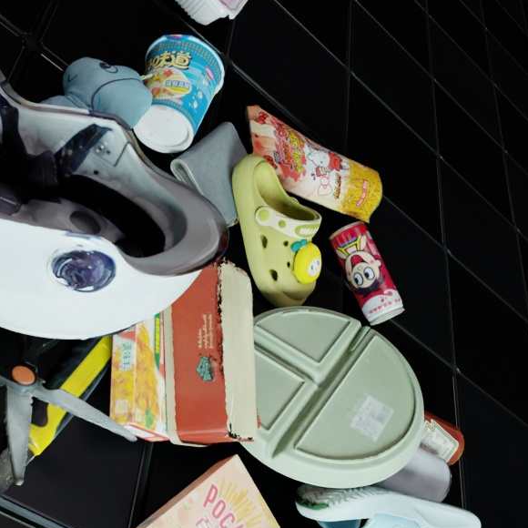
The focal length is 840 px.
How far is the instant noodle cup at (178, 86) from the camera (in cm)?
96.4
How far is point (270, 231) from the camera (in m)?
0.94
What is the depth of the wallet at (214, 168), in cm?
99.6
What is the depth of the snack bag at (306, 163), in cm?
114.8
